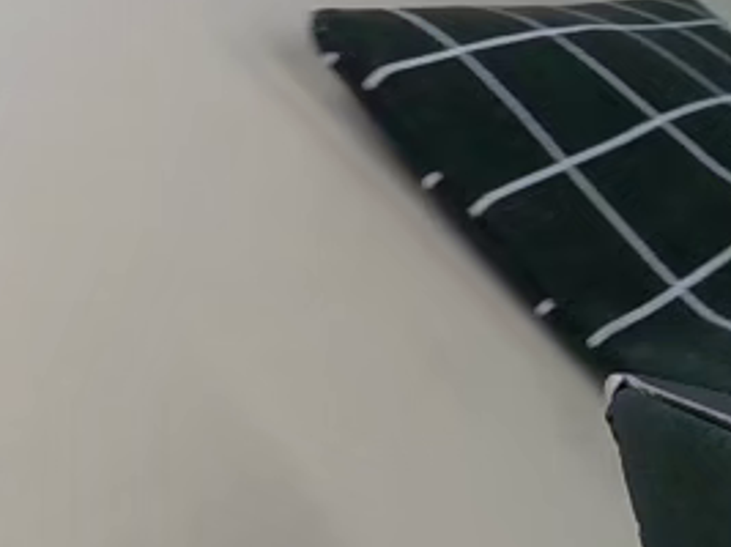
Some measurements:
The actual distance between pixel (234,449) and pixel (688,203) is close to 15.6 cm.
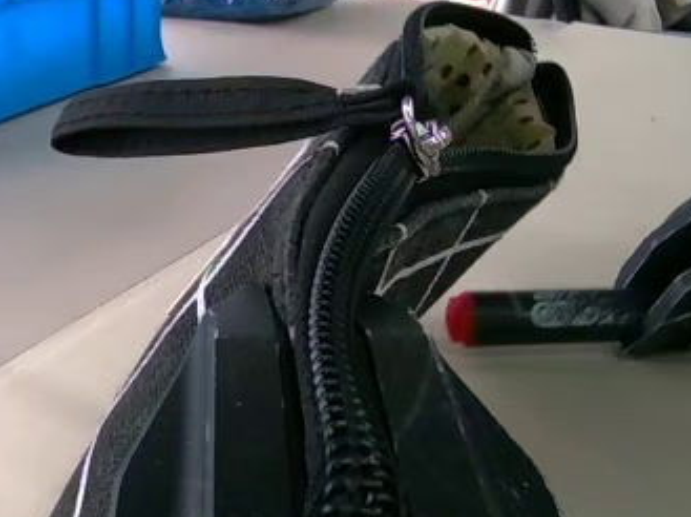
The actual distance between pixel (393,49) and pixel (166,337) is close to 5.9 cm.
